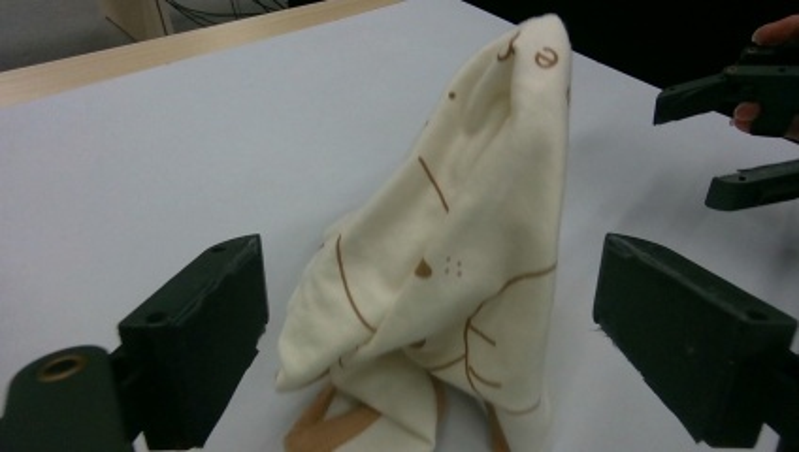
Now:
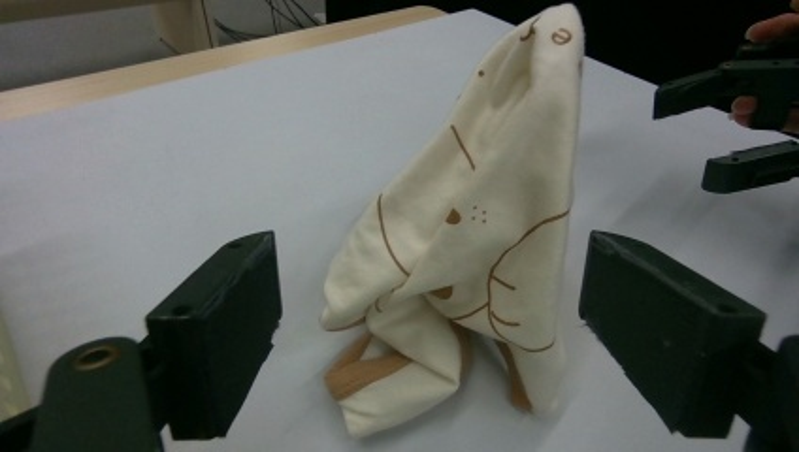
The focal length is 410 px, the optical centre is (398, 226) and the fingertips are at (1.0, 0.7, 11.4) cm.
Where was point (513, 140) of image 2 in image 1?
[492, 183]
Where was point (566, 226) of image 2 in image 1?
[552, 283]
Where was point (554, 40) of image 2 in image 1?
[538, 62]
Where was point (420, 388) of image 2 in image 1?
[391, 448]
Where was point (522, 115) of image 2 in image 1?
[502, 155]
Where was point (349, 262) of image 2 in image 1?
[305, 316]
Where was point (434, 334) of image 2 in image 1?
[405, 384]
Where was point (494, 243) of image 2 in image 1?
[471, 296]
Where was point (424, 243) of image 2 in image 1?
[392, 294]
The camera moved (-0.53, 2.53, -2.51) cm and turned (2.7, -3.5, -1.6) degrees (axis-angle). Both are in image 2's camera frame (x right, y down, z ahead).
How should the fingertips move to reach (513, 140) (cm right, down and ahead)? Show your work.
Same point in image 1: (492, 183)
Lens distortion: small
Without the rotation = (492, 183) rotated by (-2.7, 3.5, 1.6) degrees = (519, 205)
Shift in y = 205 − 140 = 65 px
Pixels from centre = 205 − 226 = -21 px
Depth = (focal length × move down − pixels from centre × move ahead) / shift = (410 × 2.53 − (-21) × (-2.51)) / 65 = (1037.3 − 52.71) / 65 = 984.59 / 65 = 15.1 cm
Right of the camera = (x − centre x) × depth / focal length = (513 − 398) × 15.1 / 410 = 4.2 cm
Down from the camera = (y − centre y) × depth / focal length = (140 − 226) × 15.1 / 410 = -3.2 cm
From the fingertips = (right, down, depth) − fingertips = (4.2, -3.2, 15.1) − (1.0, 0.7, 11.4) = (3.2, -3.9, 3.7) cm
Between the fingers? no
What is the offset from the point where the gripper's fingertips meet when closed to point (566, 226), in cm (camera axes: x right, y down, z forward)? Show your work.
Same point in image 1: (552, 283)
Lens distortion: small
Without the rotation = (552, 283) rotated by (-2.7, 3.5, 1.6) degrees = (581, 309)
Shift in y = 309 − 226 = 83 px
Pixels from centre = 309 − 226 = 83 px
Depth = (focal length × move down − pixels from centre × move ahead) / shift = (410 × 2.53 − 83 × (-2.51)) / 83 = (1037.3 − (-208.33)) / 83 = 1245.63 / 83 = 15.0 cm
Right of the camera = (x − centre x) × depth / focal length = (566 − 398) × 15.0 / 410 = 6.1 cm
Down from the camera = (y − centre y) × depth / focal length = (226 − 226) × 15.0 / 410 = 0.0 cm
From the fingertips = (right, down, depth) − fingertips = (6.1, 0.0, 15.0) − (1.0, 0.7, 11.4) = (5.1, -0.7, 3.6) cm
Between the fingers? no
